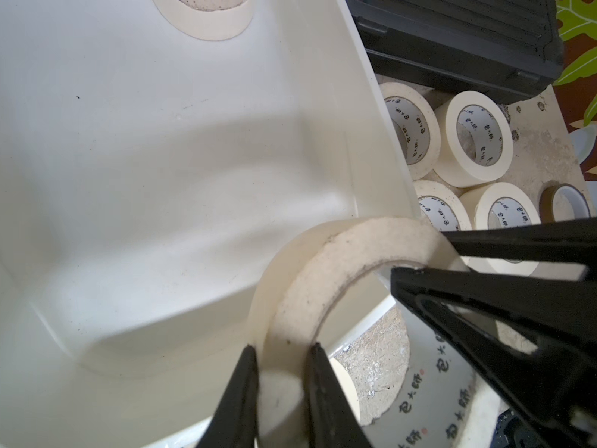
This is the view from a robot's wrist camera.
Relative to the art tape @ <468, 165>, is steering to the left a move toward or away from it? away from
To reach the art tape from the image centre, should the gripper move away from or towards the image's left edge? away from
Suppose two grippers wait at opposite side edges of the image. Which one, left or right, has the shorter reach to the smooth white plastic tub @ <137, 154>? left
With x growing to the right, is centre_x minus the smooth white plastic tub @ <137, 154>'s x greater than zero? yes
